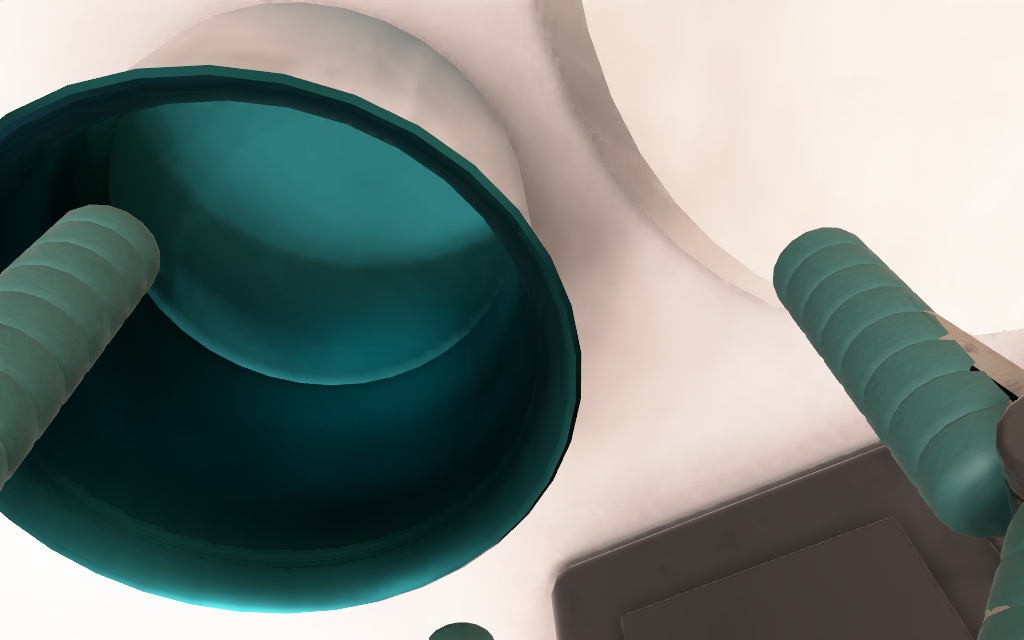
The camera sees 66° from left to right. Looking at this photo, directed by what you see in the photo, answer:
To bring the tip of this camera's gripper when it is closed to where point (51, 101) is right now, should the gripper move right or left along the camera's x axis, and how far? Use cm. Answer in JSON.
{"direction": "left", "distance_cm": 6.8}

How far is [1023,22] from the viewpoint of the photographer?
8.01 inches

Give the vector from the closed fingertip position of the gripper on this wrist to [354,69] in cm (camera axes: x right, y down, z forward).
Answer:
(-2.5, -6.6, 3.2)

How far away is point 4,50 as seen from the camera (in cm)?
20.9

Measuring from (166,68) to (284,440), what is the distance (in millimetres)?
136

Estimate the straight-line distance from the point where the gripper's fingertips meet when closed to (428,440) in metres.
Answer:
0.102

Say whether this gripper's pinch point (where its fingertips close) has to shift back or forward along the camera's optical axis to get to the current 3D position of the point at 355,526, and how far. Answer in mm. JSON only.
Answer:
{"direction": "forward", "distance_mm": 80}

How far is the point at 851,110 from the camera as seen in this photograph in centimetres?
21.3

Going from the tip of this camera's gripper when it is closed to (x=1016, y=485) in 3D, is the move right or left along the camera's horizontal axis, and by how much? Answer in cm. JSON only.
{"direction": "right", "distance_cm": 5.2}

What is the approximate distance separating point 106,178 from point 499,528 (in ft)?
0.480

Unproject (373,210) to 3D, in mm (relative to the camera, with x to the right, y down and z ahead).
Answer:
(-41, -32, 234)

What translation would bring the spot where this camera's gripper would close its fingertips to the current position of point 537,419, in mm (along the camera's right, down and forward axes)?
(13, 7, 49)

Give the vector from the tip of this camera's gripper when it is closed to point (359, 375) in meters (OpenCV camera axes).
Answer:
(-0.044, 0.004, 0.136)

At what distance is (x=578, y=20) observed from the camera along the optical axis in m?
0.198

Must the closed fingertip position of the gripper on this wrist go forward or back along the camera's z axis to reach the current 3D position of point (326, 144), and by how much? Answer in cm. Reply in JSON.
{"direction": "forward", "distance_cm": 9.4}

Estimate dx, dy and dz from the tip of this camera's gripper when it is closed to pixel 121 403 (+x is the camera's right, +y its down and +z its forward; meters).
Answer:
(-0.098, 0.007, 0.083)

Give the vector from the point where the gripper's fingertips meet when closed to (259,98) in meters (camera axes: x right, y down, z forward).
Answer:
(-0.036, -0.053, 0.007)

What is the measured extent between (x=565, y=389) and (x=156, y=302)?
0.479 feet

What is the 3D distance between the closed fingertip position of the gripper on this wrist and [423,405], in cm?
11.7

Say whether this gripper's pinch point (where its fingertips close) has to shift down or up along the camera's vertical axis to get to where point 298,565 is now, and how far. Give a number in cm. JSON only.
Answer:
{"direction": "down", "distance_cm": 4.7}
